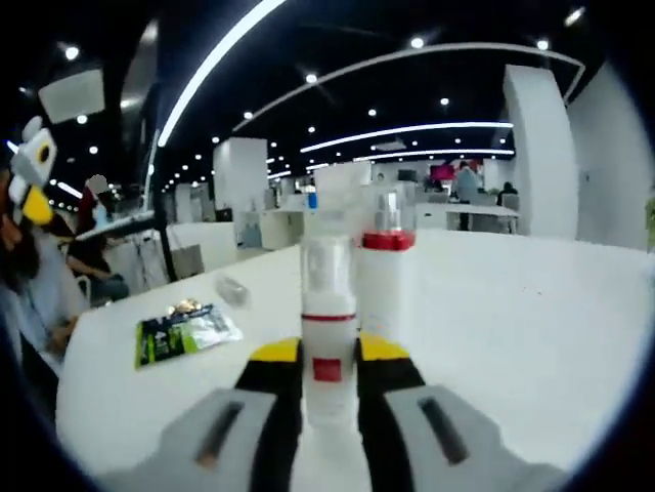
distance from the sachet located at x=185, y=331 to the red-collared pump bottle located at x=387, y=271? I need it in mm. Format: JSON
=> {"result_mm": 279}
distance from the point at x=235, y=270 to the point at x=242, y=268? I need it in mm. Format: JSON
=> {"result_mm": 21}
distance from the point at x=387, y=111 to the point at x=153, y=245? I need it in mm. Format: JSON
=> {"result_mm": 4529}
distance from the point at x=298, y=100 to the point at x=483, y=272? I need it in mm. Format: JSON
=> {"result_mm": 4093}
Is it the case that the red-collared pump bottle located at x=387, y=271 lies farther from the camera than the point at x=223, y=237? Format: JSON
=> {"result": false}
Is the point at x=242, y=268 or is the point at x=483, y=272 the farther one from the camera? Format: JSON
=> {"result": "point at x=242, y=268"}
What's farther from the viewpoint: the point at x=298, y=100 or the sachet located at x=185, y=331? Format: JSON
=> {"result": "point at x=298, y=100"}
